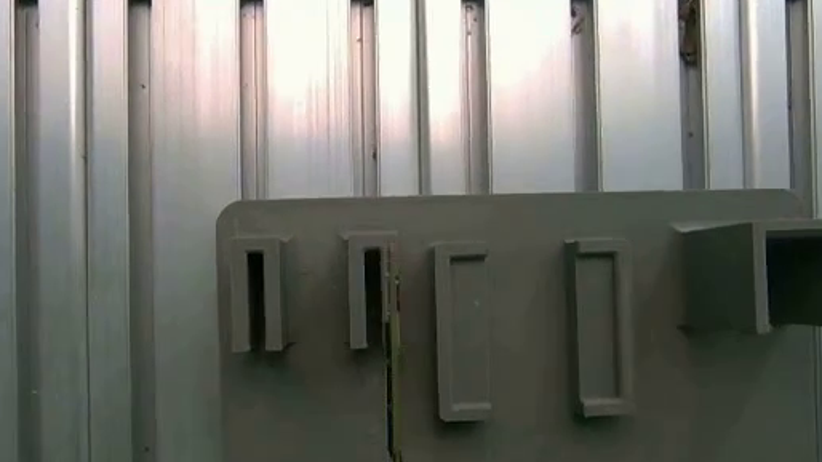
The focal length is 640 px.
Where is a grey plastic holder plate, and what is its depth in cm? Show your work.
Pixel: (565, 408)
Endpoints: (223, 404), (814, 392)
Span in the image = √((814 - 223)² + (404 - 392)²) = 591 px
Physical span ≈ 20.6 cm
Distance = focal length · physical span / span in the image = 640 · 20.6 / 591 = 22.3 cm
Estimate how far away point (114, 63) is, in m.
0.225
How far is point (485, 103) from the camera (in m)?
0.227
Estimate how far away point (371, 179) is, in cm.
22.6
